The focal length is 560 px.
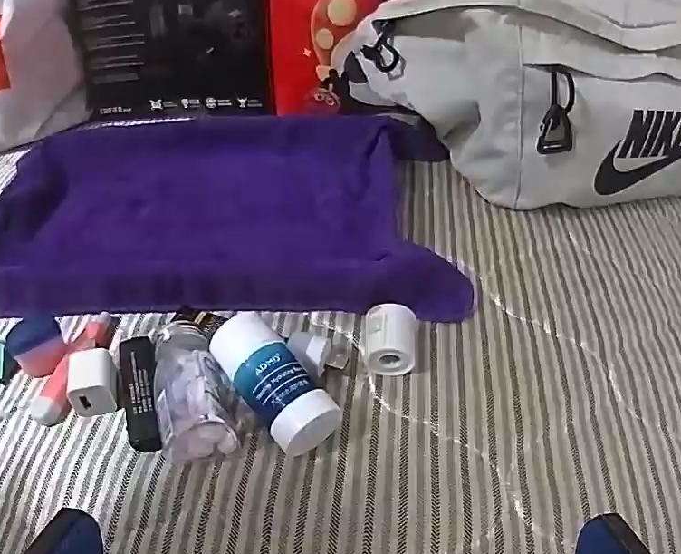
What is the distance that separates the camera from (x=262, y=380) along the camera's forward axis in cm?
27.1

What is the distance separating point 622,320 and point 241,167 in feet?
1.096

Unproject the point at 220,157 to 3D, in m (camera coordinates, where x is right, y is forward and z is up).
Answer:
(-0.108, 0.491, 0.110)

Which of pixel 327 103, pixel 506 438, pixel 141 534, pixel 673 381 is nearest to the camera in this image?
pixel 141 534

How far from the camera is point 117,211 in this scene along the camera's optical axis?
0.441 m

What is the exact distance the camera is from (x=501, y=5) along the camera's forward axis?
35.2 cm

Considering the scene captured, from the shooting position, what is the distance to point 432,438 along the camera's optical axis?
28.5 centimetres

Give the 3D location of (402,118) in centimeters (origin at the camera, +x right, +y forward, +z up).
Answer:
(6.1, 53.6, 15.8)

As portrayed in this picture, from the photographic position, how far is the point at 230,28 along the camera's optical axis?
0.508 metres

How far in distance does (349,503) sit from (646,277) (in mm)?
292

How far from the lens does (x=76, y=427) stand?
290mm

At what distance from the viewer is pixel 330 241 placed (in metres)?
0.399

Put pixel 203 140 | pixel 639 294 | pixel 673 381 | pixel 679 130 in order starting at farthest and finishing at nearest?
pixel 203 140, pixel 679 130, pixel 639 294, pixel 673 381

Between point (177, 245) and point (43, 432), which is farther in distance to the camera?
point (177, 245)

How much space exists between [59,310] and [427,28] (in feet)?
1.129

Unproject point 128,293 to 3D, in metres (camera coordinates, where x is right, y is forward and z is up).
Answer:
(-0.137, 0.344, -0.008)

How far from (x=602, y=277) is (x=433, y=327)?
0.146 m

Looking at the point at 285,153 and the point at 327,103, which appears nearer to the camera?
the point at 285,153

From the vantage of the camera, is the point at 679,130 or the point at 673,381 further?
the point at 679,130

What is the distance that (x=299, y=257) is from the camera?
1.273ft

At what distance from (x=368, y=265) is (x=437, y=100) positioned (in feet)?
0.554

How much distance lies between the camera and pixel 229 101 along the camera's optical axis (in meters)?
0.563

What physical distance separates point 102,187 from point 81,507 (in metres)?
0.309
